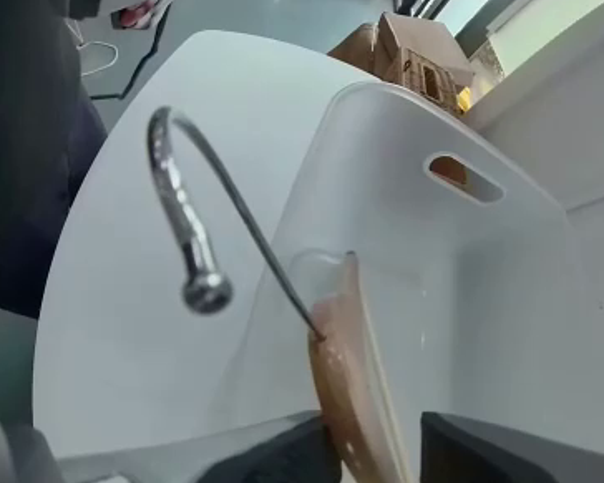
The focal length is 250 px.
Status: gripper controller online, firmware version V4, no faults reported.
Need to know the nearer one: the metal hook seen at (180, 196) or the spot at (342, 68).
The metal hook seen at (180, 196).
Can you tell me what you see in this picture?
A wooden hanger with a metal hook is held up close to the camera, with a white plastic bin and a white table behind it and cardboard boxes in the background.
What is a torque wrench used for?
It is used to tighten a bolt or nut to a specific torque.
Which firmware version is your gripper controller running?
Version V4
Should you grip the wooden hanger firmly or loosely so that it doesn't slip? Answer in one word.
Firmly
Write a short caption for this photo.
A close-up view of a hanger in front of a white bin.
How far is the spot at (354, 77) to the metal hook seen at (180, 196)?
42.5 centimeters.
